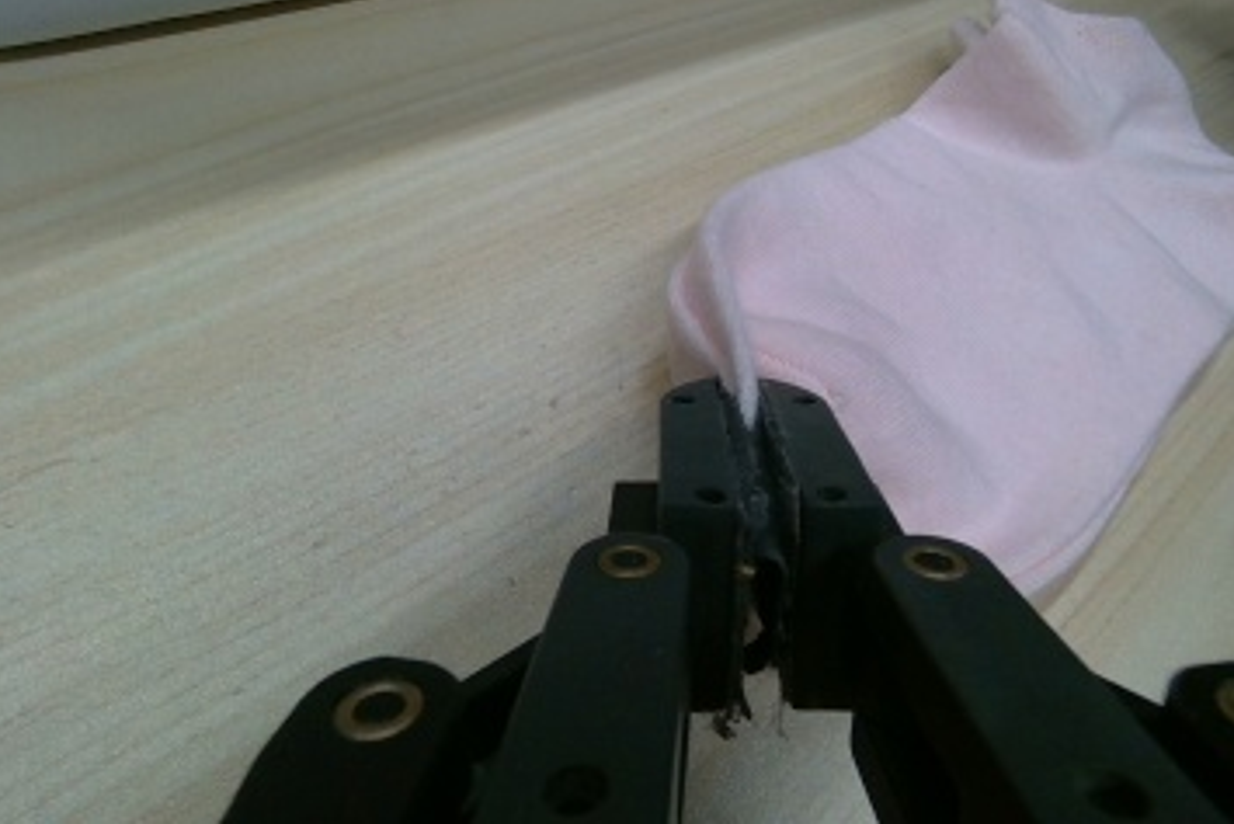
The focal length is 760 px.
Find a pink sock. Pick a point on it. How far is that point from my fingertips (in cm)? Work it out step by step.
Where the fingertips would meet: pixel (739, 450), depth ≈ 11.2 cm
Pink sock: pixel (992, 272), depth ≈ 14.1 cm
Forward = object depth - fingertip depth = 14.1 - 11.2 = 2.9 cm
Right of the fingertips ≈ 5.0 cm
Down from the fingertips ≈ -3.2 cm
Distance = √(forward² + right² + down²) = √(2.9² + 5.0² + (-3.2)²) = 6.6 cm
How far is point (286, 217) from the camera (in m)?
0.12
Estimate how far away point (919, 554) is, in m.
0.07
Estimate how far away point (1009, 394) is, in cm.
12.1
